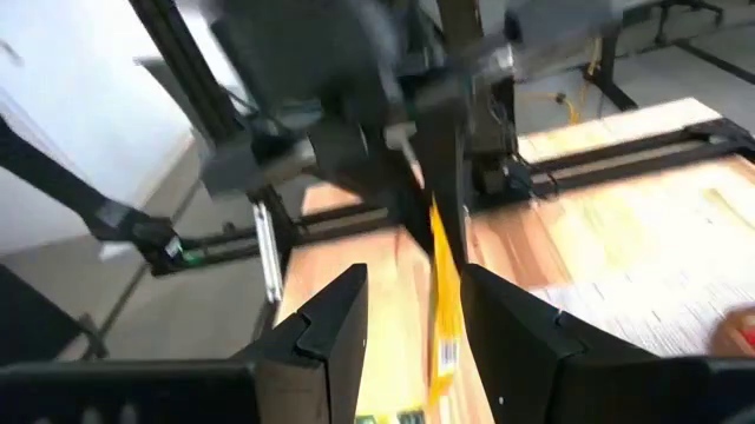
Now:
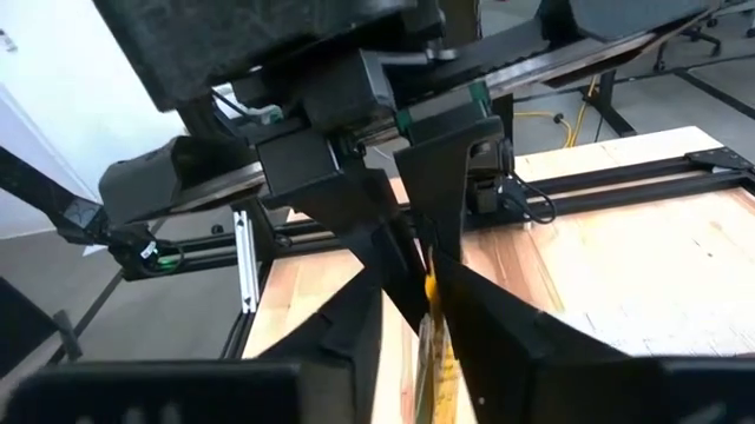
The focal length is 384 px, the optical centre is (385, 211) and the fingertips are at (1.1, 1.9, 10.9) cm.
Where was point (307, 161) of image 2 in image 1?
[345, 146]
